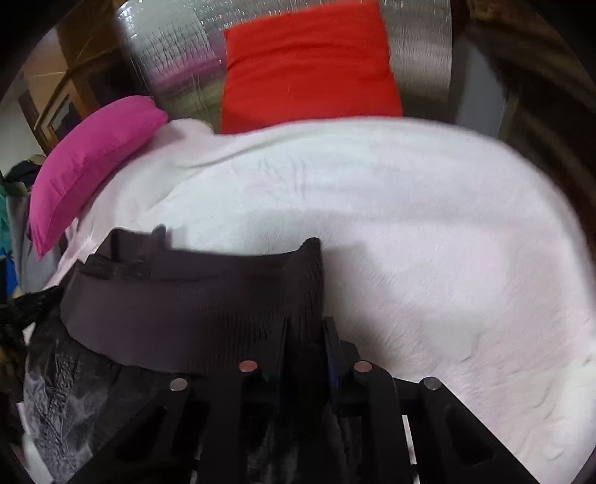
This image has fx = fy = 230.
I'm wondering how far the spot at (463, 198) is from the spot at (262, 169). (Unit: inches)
9
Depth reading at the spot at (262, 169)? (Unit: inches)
11
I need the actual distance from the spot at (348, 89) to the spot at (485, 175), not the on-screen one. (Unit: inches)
11
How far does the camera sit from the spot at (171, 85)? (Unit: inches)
19
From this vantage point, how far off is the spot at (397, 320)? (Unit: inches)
5
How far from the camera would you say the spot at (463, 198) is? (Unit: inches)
7
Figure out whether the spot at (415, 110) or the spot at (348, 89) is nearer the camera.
spot at (348, 89)
